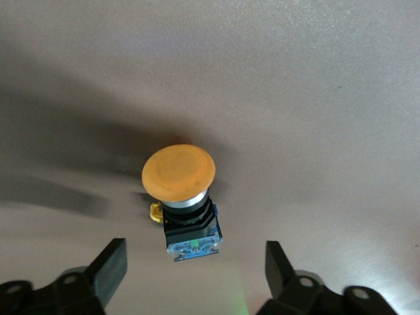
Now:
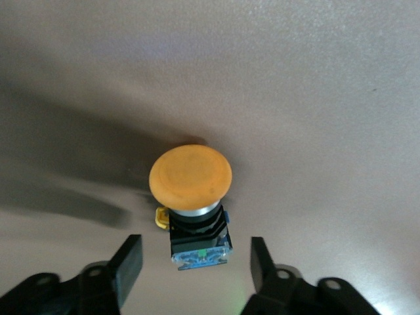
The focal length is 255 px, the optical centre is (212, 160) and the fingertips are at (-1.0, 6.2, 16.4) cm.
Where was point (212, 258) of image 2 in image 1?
[204, 248]
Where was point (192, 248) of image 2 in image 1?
[184, 239]
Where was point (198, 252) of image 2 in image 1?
[191, 242]
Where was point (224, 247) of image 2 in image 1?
[214, 236]
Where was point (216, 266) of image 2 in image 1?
[209, 255]
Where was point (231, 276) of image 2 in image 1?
[227, 266]
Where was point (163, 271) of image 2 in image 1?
[160, 263]
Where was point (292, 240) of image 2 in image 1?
[281, 230]
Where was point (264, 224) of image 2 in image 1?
[252, 215]
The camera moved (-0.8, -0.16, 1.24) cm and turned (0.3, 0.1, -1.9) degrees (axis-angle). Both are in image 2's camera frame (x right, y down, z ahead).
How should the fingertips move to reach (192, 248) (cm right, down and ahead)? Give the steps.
Match in image 1: (184, 239)
Lens distortion: small
With the camera's turn undone = (184, 239) rotated by (-0.3, -0.1, 1.9) degrees = (181, 239)
Parallax in x = 181 - 192 = -11 px
Pixels from centre = 181 - 212 = -31 px
Depth = (focal length * move right - pixels from centre * move ahead) / parallax = (255 * (-0.8) - (-31) * 1.24) / (-11) = (-204 - (-38.44)) / (-11) = -165.56 / (-11) = 15.1 cm
Right of the camera = (x - centre x) * depth / focal length = (192 - 212) * 15.1 / 255 = -1.2 cm
Down from the camera = (y - centre y) * depth / focal length = (248 - 160) * 15.1 / 255 = 5.2 cm
Offset = (right, down, depth) - fingertips = (-1.2, 5.2, 15.1) - (-1.0, 6.2, 16.4) = (-0.2, -1.0, -1.3) cm
Would closing now pinch that exact spot? maybe
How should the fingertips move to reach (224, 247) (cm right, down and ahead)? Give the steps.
Match in image 1: (214, 236)
Lens distortion: small
With the camera's turn undone = (214, 236) rotated by (-0.3, -0.1, 1.9) degrees = (211, 237)
Parallax in x = 211 - 224 = -13 px
Pixels from centre = 211 - 212 = -1 px
Depth = (focal length * move right - pixels from centre * move ahead) / parallax = (255 * (-0.8) - (-1) * 1.24) / (-13) = (-204 - (-1.24)) / (-13) = -202.76 / (-13) = 15.6 cm
Right of the camera = (x - centre x) * depth / focal length = (224 - 212) * 15.6 / 255 = 0.7 cm
Down from the camera = (y - centre y) * depth / focal length = (247 - 160) * 15.6 / 255 = 5.3 cm
Offset = (right, down, depth) - fingertips = (0.7, 5.3, 15.6) - (-1.0, 6.2, 16.4) = (1.7, -0.9, -0.8) cm
Would closing now pinch that exact spot? yes
